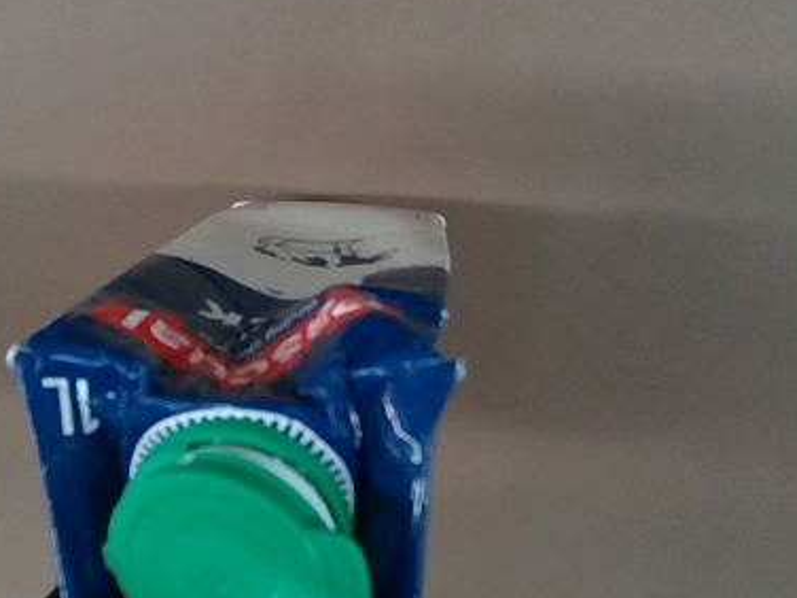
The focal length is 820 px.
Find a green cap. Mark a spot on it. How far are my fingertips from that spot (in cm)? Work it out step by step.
Where the fingertips would meet: pixel (229, 577), depth ≈ 16.4 cm
Green cap: pixel (232, 556), depth ≈ 9.9 cm
Ahead = object depth − fingertip depth = 9.9 − 16.4 = -6.5 cm
Right of the fingertips ≈ 0.5 cm
Down from the fingertips ≈ -2.6 cm
Distance = √(ahead² + right² + down²) = √((-6.5)² + 0.5² + (-2.6)²) = 7.0 cm
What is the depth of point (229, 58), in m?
0.31
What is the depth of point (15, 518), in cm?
39.6
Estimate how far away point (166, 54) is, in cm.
31.4
